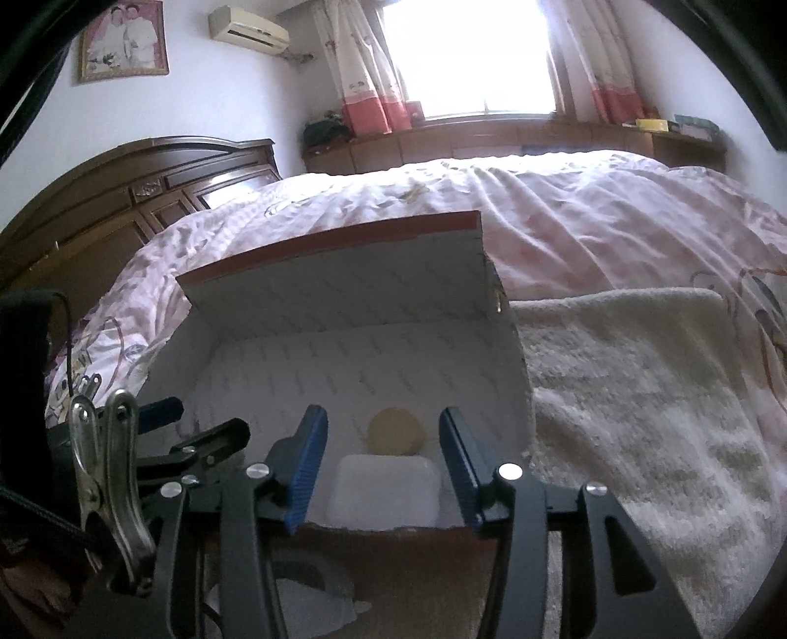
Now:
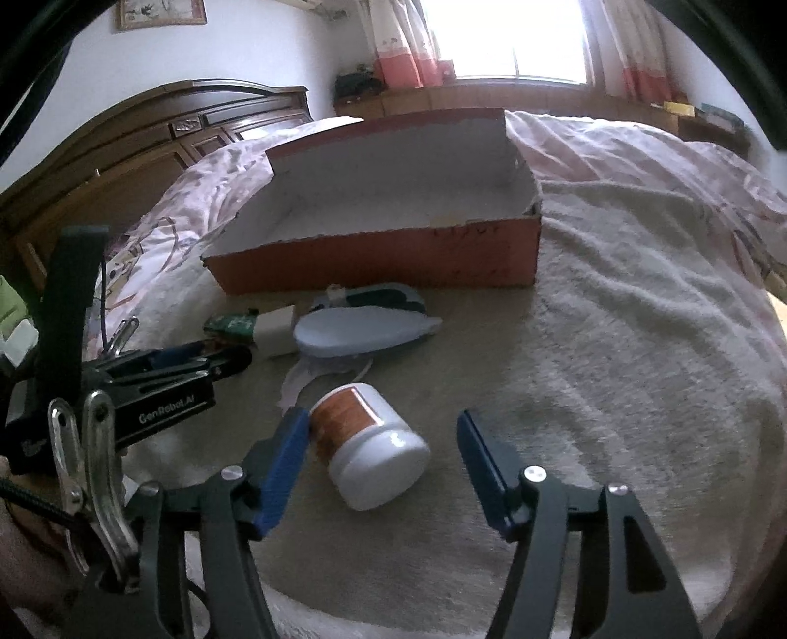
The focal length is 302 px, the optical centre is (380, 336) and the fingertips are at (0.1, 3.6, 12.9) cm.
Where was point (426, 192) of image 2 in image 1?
[377, 329]
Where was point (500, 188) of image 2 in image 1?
[477, 324]
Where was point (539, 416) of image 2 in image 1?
out of view
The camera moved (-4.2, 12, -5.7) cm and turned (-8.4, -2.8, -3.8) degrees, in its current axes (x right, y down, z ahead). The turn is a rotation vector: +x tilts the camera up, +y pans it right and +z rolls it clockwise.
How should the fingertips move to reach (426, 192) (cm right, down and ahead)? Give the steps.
Match in image 1: (377, 329)
Lens distortion: too large to triangulate
Depth ≈ 29.4 cm
Right of the camera ≈ 4.9 cm
Down from the camera ≈ -15.4 cm
Offset = (right, down, depth) - fingertips = (4.9, -15.4, 29.4) - (0.1, 3.6, 12.9) = (4.8, -19.0, 16.5) cm
Between the fingers? no
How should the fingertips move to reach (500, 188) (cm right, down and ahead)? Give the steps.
Match in image 1: (477, 324)
Lens distortion: too large to triangulate
Depth ≈ 26.8 cm
Right of the camera ≈ 12.5 cm
Down from the camera ≈ -15.3 cm
Offset = (right, down, depth) - fingertips = (12.5, -15.3, 26.8) - (0.1, 3.6, 12.9) = (12.4, -18.9, 13.9) cm
Between the fingers? no
